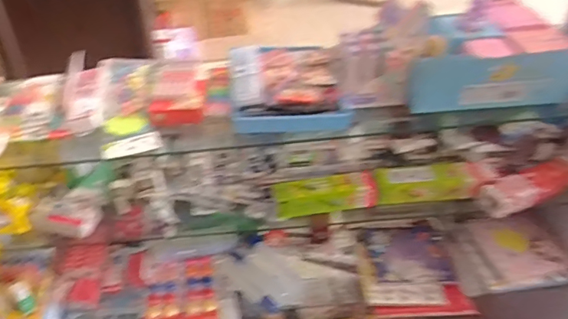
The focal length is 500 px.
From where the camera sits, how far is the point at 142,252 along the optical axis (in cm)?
104.4

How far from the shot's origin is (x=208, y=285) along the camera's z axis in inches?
42.02

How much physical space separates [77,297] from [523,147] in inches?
36.92

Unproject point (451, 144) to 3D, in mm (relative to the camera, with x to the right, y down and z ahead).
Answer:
(302, -27, 988)

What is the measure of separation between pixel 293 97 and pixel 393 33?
0.22 meters

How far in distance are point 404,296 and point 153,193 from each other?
54.2cm

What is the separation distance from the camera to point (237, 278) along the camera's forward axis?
3.433ft

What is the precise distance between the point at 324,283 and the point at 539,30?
2.980ft

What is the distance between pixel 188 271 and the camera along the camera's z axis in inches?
42.91

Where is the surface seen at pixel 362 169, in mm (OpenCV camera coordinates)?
(148, 19, 1013)

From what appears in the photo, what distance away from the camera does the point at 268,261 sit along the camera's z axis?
1088 millimetres

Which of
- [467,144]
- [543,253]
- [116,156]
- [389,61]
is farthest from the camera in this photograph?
[543,253]

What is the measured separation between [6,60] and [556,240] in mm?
2471

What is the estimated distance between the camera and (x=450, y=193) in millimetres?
995

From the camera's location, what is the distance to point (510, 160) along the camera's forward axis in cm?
104.8

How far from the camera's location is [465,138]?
97.4cm

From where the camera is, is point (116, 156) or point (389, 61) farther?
point (389, 61)

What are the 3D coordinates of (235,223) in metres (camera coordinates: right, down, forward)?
(-0.113, 0.145, 1.115)

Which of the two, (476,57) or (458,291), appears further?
(458,291)

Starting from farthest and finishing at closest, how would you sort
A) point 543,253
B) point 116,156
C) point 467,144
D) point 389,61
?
1. point 543,253
2. point 467,144
3. point 389,61
4. point 116,156

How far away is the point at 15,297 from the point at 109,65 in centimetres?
50.0

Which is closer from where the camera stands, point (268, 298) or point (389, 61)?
point (389, 61)

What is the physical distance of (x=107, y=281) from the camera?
1.03 m
